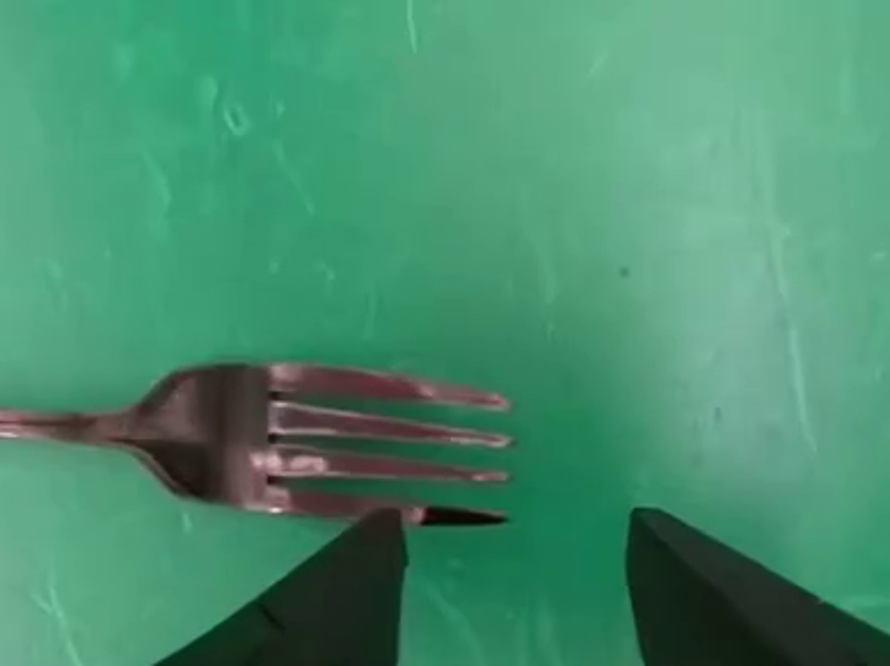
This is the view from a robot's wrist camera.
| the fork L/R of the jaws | left |
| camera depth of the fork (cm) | 13.0 |
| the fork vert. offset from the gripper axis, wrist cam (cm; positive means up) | 0.8 |
